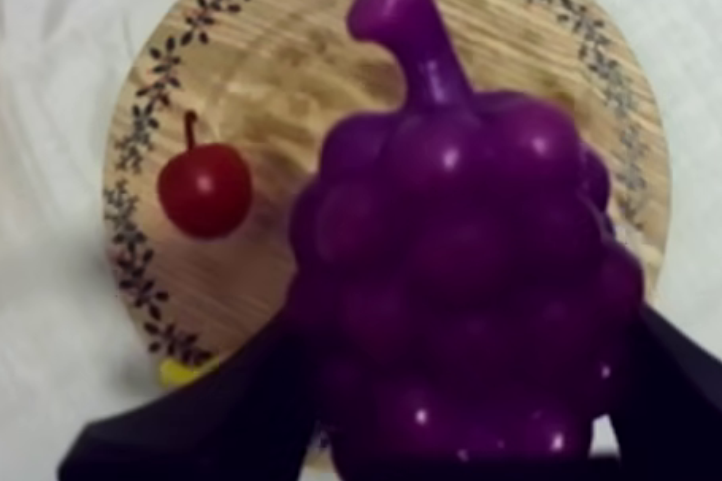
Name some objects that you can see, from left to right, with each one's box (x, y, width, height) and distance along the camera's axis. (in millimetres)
red toy cherry: [157, 111, 95, 127], 284 mm
yellow object: [159, 357, 62, 32], 289 mm

